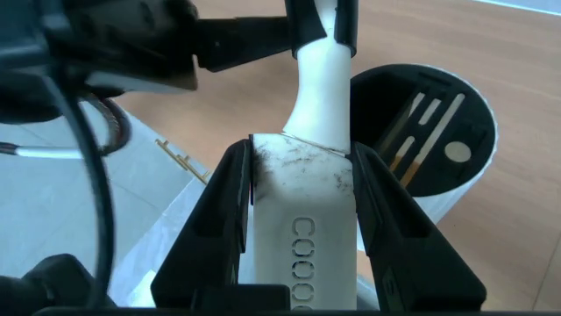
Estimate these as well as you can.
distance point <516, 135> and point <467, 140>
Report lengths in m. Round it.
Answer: 0.29 metres.
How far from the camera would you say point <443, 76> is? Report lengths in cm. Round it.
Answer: 27 centimetres.
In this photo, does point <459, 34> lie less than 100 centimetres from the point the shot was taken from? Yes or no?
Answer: Yes.
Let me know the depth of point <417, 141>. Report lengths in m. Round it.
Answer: 0.26 metres.
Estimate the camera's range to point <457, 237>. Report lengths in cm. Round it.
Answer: 39 centimetres.
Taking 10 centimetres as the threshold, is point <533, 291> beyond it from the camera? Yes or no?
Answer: Yes.
